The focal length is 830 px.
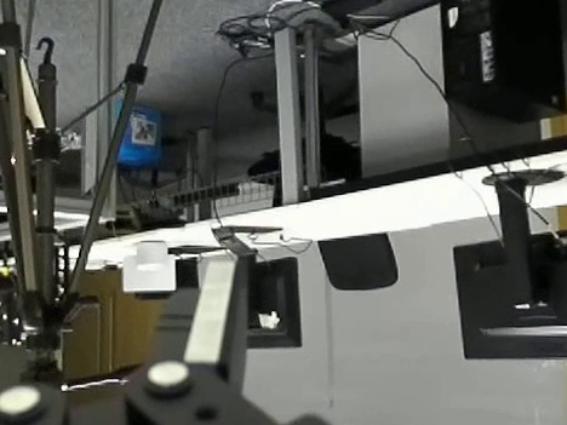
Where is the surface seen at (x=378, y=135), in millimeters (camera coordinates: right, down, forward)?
(349, -285, 3036)

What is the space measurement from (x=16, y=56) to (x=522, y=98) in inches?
72.32

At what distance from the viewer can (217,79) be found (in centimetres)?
370.5

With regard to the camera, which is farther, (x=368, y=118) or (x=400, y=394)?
(x=400, y=394)

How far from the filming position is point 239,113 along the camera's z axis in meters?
4.197

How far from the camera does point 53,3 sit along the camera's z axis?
286.2 cm

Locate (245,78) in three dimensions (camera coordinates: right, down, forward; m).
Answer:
(-0.167, -0.594, 3.655)

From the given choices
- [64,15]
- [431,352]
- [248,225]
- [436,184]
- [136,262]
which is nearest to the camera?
[436,184]

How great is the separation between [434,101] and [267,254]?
1.164 m

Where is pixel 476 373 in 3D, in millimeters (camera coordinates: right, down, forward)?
(973, 810, 4169)

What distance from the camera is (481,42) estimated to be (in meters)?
2.529

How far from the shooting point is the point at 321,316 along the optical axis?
480.1 centimetres

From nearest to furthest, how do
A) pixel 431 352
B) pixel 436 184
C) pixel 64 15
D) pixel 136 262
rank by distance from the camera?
pixel 436 184, pixel 64 15, pixel 136 262, pixel 431 352

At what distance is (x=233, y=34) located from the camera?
3134 millimetres

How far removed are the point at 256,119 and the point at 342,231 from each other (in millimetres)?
1022

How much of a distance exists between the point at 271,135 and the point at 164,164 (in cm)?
74.2

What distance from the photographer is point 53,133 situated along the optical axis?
4.151 ft

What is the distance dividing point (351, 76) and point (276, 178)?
555 mm

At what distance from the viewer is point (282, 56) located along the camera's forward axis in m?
3.108

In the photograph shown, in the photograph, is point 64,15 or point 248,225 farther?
point 248,225

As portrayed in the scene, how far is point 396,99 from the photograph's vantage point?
2.990 m

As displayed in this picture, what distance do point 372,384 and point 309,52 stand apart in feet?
7.016

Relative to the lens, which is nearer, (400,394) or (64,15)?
(64,15)
